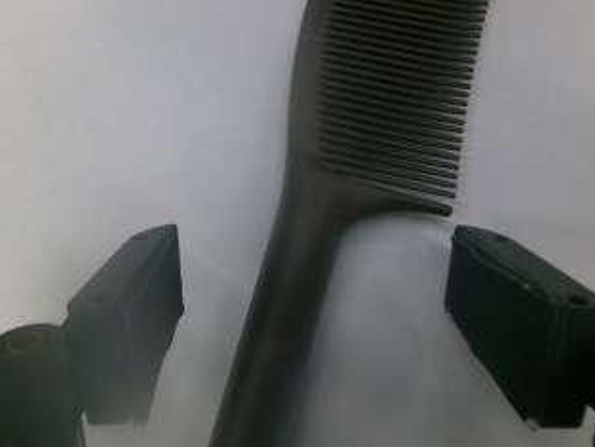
- How far off is the surface at 419,97 from whoever took this picture? Reply in plain English.
- Its depth is about 4.6 inches.
- Give me the depth of the surface at 37,250. Reply in plain English.
- Somewhere near 5.3 inches.
- Depth estimate for the surface at 257,257, please. Reply in plain English.
- The camera is 4.8 inches from the surface at 257,257.
- How far apart are the surface at 37,250 and the surface at 211,330 in real space, point to point? Reply in plain English.
- Roughly 2.6 inches.
- Depth of the surface at 211,330 from the viewer? Reply in plain English.
- I'd say 4.8 inches.
